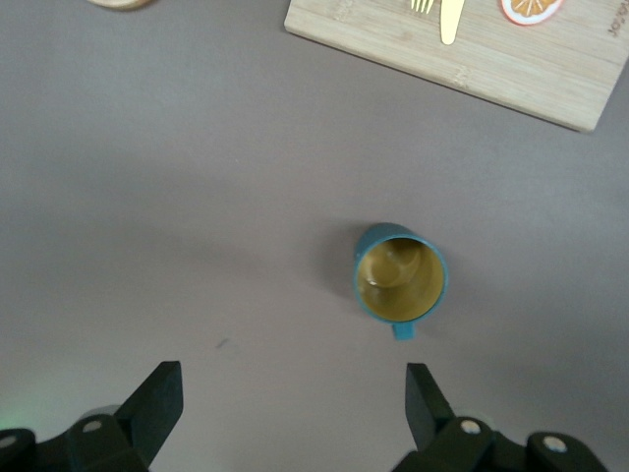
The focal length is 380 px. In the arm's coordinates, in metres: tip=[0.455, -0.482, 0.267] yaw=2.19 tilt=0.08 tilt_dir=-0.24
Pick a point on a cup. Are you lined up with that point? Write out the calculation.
Cup: at (400, 269)
Spot straight below the gripper: (324, 260)
Offset right in the image: about 0.085 m
Offset up in the image: about -0.010 m
Image right, in the arm's axes = (cos(yaw), sin(yaw)) = (cos(2.19), sin(2.19)) = (-0.580, 0.814)
Image up, in the arm's axes = (-sin(yaw), cos(yaw)) = (-0.814, -0.580)
Move = offset right * image right + offset up * image up = 0.085 * (-0.580, 0.814) + (-0.010) * (-0.814, -0.580) = (-0.041, 0.075) m
New position = tip + move = (0.455, -0.482) + (-0.041, 0.075) = (0.414, -0.407) m
Distance to move = sqrt((-0.041)^2 + 0.075^2) = 0.085 m
Lined up (within 0.02 m)? 0.085 >= 0.02, so no
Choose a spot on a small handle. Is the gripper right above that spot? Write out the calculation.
Small handle: at (403, 329)
Spot straight below the gripper: (324, 260)
Offset right in the image: about 0.076 m
Offset up in the image: about -0.050 m
Image right, in the arm's axes = (cos(yaw), sin(yaw)) = (cos(2.19), sin(2.19)) = (-0.580, 0.814)
Image up, in the arm's axes = (-sin(yaw), cos(yaw)) = (-0.814, -0.580)
Move = offset right * image right + offset up * image up = 0.076 * (-0.580, 0.814) + (-0.050) * (-0.814, -0.580) = (-0.003, 0.091) m
New position = tip + move = (0.455, -0.482) + (-0.003, 0.091) = (0.452, -0.391) m
Distance to move = sqrt((-0.003)^2 + 0.091^2) = 0.091 m
Lined up (within 0.02 m)? 0.091 >= 0.02, so no
